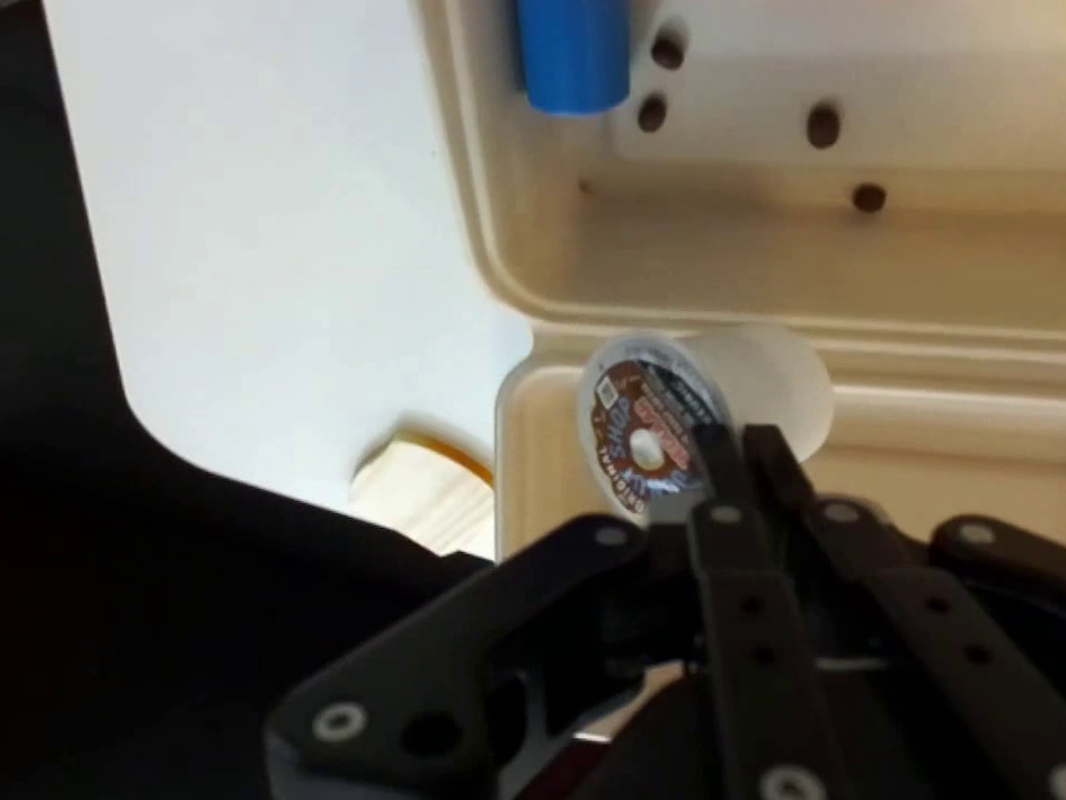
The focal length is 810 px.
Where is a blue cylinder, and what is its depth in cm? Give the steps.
Pixel: (595, 57)
Endpoints: (521, 57), (629, 57)
Size in pixels = 629 - 521 = 108 px
True size ≈ 3.0 cm
Distance from the camera = focal length × true size / size in pixels = 810 × 3.0 / 108 = 22.5 cm
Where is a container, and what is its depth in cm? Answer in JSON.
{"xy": [1039, 303], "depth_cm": 23.8}
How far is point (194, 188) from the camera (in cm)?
30.2
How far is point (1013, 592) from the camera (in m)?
0.111
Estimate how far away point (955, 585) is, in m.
0.102
